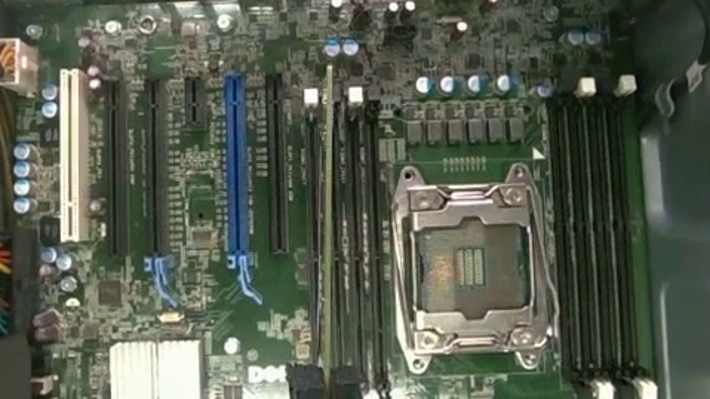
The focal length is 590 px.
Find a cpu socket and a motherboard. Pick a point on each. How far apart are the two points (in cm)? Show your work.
Cpu socket: pixel (473, 291), depth ≈ 29.2 cm
Motherboard: pixel (389, 187), depth ≈ 29.8 cm
Difference across the image ≈ 6.6 cm
Depth difference = 29.8 - 29.2 = 0.6 cm
Distance = sqrt(difference across the image^2 + depth difference^2) = sqrt(6.6^2 + 0.6^2) = 6.6 cm
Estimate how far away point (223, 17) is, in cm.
30.6
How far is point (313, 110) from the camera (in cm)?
29.0
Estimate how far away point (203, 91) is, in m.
0.299
